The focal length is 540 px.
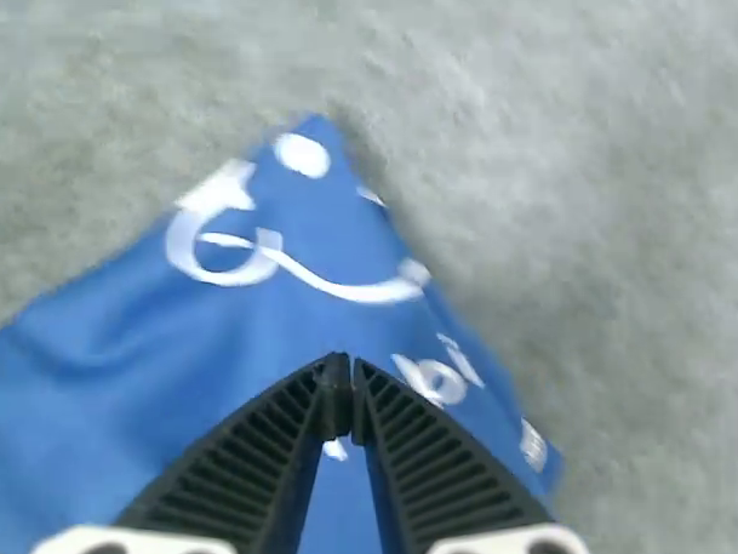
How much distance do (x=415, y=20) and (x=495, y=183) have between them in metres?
0.059

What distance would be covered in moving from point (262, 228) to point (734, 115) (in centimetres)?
17.1

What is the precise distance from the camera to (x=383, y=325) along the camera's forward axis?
0.171m

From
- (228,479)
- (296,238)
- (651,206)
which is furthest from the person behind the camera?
(651,206)

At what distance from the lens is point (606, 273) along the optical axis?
195 millimetres

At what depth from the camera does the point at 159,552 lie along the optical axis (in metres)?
0.070

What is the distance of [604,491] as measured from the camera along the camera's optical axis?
0.681ft

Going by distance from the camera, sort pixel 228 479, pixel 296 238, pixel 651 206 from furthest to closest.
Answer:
pixel 651 206, pixel 296 238, pixel 228 479

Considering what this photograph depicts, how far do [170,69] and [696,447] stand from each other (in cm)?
23.2

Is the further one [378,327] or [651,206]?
[651,206]

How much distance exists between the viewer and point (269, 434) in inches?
4.06

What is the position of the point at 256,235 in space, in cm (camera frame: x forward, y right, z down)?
(17.0, -3.5, -1.3)

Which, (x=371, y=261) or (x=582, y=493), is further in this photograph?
(x=582, y=493)

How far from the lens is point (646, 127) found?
0.189 meters

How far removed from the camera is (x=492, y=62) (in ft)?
0.592

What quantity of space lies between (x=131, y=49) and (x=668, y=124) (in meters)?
0.179

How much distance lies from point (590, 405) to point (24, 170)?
0.678ft

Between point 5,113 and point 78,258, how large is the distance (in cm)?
4.7

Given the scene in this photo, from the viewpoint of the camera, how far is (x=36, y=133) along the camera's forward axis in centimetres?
17.0

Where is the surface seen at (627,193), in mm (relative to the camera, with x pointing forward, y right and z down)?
(192, 92, -30)

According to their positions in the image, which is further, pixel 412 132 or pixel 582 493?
pixel 582 493

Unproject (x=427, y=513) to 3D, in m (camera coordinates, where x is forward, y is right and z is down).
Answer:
(0.084, 0.009, 0.036)

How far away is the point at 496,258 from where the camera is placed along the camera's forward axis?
19.0cm
